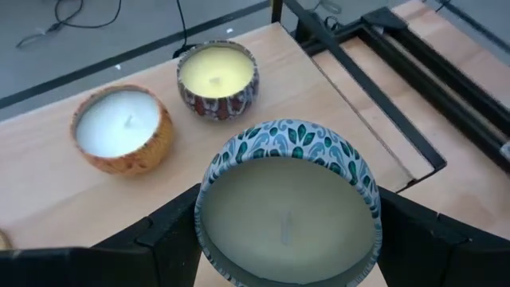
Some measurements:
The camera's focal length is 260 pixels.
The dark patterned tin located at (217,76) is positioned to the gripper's left.
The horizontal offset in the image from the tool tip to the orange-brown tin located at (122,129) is 9 cm to the left.
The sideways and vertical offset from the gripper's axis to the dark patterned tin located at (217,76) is 4 cm to the left and 4 cm up.
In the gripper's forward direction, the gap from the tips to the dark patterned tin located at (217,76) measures 9 cm.
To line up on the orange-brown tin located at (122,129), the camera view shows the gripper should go up.
